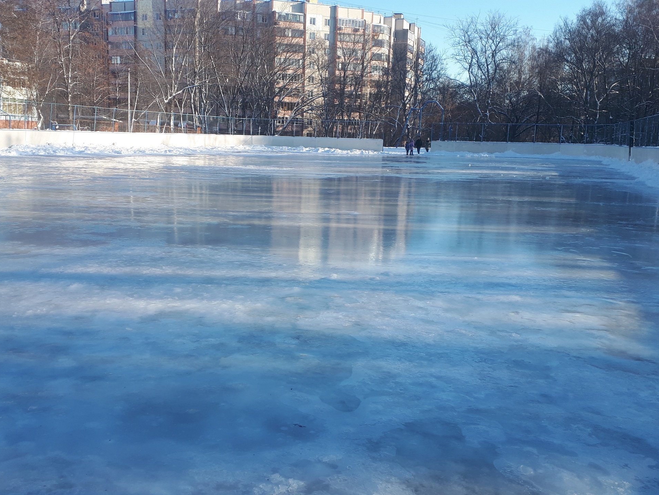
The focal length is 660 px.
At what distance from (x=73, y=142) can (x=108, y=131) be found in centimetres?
519

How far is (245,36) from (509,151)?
2730 cm

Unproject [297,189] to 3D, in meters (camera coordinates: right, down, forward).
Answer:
(-0.65, -1.18, 13.52)

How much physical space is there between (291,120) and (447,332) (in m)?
55.4

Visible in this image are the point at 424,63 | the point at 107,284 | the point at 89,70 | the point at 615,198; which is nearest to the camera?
the point at 107,284

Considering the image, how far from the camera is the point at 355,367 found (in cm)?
317

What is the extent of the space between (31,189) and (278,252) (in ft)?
23.9

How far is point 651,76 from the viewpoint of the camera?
4896 centimetres

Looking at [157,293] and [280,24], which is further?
[280,24]

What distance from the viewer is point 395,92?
244 ft

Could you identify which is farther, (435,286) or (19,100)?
(19,100)

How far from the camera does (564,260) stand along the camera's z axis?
248 inches

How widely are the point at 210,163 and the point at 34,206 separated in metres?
15.1

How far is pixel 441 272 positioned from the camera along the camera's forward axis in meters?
5.48

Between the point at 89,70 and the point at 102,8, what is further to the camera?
the point at 102,8

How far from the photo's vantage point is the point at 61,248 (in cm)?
605

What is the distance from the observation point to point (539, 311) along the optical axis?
4.35m

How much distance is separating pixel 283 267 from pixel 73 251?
6.57 ft

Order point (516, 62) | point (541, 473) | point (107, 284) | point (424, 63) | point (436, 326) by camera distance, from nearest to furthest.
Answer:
1. point (541, 473)
2. point (436, 326)
3. point (107, 284)
4. point (516, 62)
5. point (424, 63)

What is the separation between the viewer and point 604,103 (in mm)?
53991

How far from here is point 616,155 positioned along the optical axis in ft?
121

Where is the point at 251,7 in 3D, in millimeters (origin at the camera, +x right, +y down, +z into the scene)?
(-7518, -22917, 63304)

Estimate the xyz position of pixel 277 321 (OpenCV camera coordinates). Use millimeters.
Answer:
(-307, 434, 3907)
